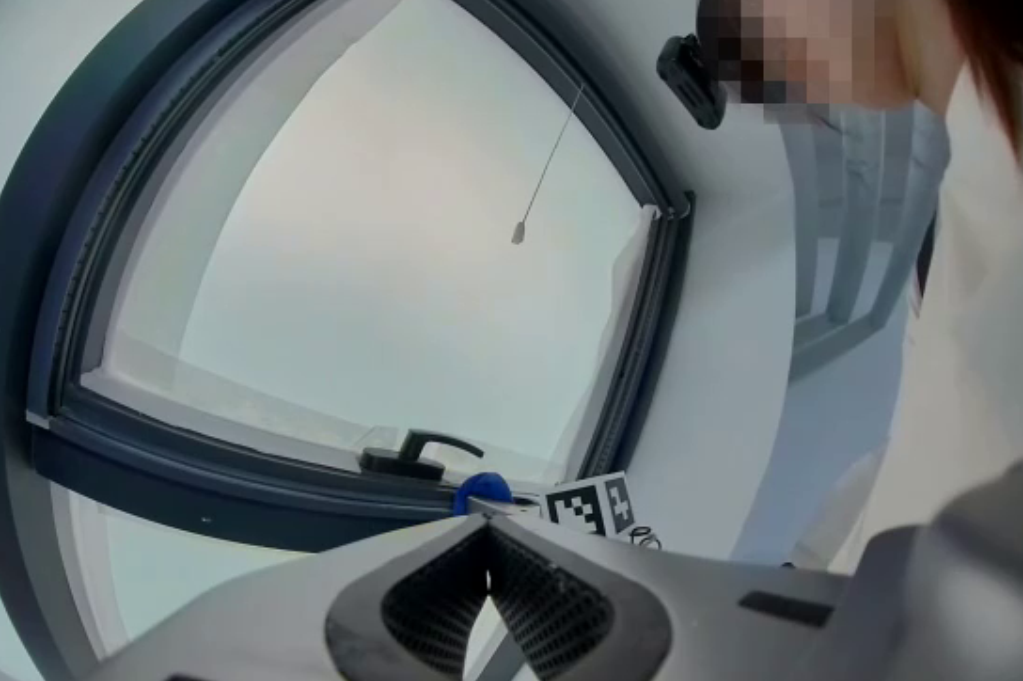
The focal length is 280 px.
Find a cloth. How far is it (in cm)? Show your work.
Position in the image: (482, 493)
Edge pixels: (454, 497), (509, 485)
Size in pixels = sqrt((509 - 454)^2 + (497 - 485)^2) = 56 px
Physical size ≈ 7.4 cm
Distance = focal length * physical size / size in pixels = 280 * 7.4 / 56 = 37.0 cm
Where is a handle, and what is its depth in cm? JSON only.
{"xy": [414, 444], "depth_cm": 35.4}
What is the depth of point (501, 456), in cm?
48.4
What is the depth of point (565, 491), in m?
0.261
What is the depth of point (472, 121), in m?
0.341
